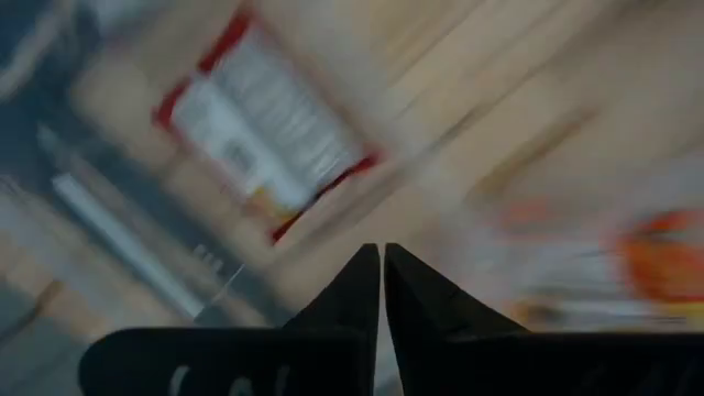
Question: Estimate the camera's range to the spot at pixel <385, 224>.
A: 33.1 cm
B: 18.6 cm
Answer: A

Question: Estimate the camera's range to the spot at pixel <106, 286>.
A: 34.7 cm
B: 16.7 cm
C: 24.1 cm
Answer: A

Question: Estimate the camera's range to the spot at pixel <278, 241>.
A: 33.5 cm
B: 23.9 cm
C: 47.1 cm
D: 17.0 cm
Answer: A

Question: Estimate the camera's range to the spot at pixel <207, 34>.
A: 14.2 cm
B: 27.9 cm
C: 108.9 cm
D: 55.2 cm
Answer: B

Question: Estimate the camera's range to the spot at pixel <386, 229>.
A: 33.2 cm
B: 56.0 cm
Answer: A

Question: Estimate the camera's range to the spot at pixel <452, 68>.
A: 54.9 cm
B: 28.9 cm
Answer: B

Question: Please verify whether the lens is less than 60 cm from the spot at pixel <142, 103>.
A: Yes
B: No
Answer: A

